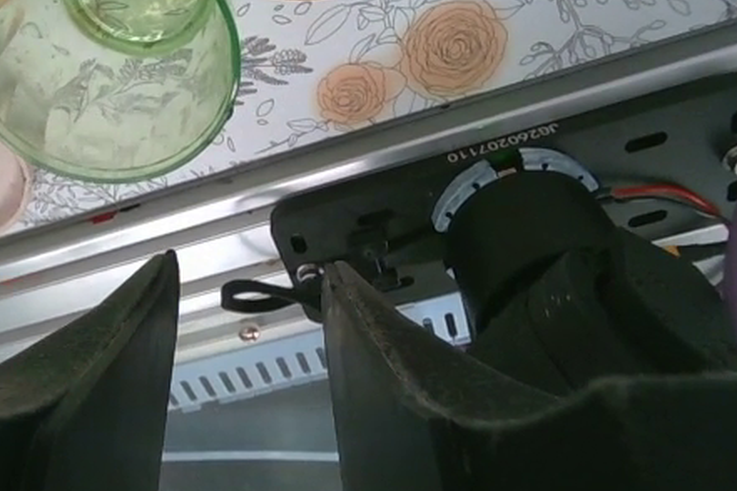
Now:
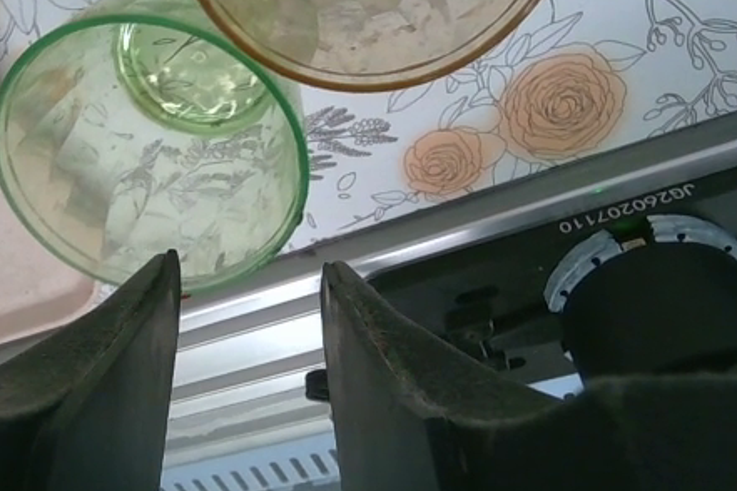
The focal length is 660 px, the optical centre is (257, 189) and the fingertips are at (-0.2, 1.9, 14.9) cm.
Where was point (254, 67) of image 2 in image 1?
out of view
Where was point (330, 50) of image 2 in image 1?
out of view
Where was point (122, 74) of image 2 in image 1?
out of view
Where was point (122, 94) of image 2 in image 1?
[61, 10]
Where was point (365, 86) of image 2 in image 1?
out of view
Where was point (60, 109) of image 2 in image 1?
[1, 18]
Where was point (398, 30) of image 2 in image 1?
out of view
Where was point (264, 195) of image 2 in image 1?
[190, 115]
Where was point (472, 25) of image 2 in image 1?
out of view
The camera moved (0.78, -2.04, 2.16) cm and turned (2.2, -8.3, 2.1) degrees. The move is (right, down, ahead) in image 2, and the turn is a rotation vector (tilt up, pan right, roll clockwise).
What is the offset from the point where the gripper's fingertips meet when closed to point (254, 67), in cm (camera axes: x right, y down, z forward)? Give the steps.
Match in image 1: out of view, so can't triangulate
Depth ≈ 13.3 cm
Right of the camera = (x - centre x) × depth / focal length = (254 - 257) × 13.3 / 660 = -0.1 cm
Down from the camera = (y - centre y) × depth / focal length = (67 - 189) × 13.3 / 660 = -2.5 cm
From the fingertips = (right, down, depth) - fingertips = (-0.1, -2.5, 13.3) - (-0.2, 1.9, 14.9) = (0.1, -4.4, -1.6) cm
Would the fingertips close on that exact spot? no
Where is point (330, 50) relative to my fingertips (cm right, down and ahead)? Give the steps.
Match in image 1: out of view, so can't triangulate
Depth ≈ 14.5 cm
Right of the camera = (x - centre x) × depth / focal length = (330 - 257) × 14.5 / 660 = 1.6 cm
Down from the camera = (y - centre y) × depth / focal length = (50 - 189) × 14.5 / 660 = -3.1 cm
From the fingertips = (right, down, depth) - fingertips = (1.6, -3.1, 14.5) - (-0.2, 1.9, 14.9) = (1.8, -5.0, -0.4) cm
Would the fingertips close on that exact spot? no
